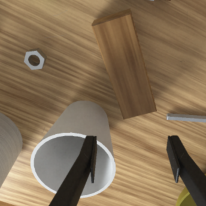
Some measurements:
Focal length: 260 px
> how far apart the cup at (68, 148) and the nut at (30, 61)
11 cm.
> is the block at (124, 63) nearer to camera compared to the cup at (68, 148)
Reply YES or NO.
YES.
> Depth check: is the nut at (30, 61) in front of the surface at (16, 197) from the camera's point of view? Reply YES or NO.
YES.
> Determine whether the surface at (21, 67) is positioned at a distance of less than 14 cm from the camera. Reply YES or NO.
NO.
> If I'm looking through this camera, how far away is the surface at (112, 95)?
30 cm.
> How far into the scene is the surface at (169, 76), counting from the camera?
28 cm.
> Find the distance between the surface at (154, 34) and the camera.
26 cm.
